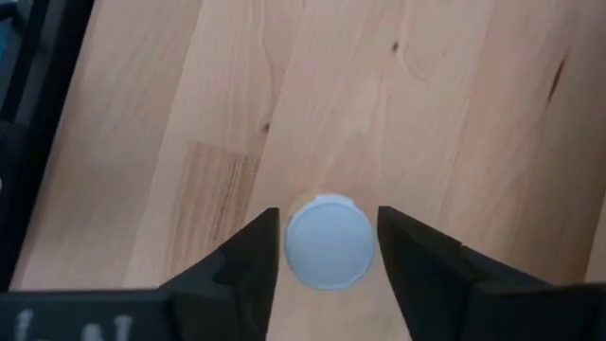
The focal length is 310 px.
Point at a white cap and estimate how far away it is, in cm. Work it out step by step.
Pixel: (329, 231)
Edge pixels: (329, 194), (329, 289)
Apparent size = 289 - 194 = 95 px
True size ≈ 2.7 cm
Distance = focal length * true size / apparent size = 310 * 2.7 / 95 = 8.8 cm
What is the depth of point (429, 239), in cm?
7.8
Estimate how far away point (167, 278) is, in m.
0.14
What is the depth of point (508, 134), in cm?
15.5
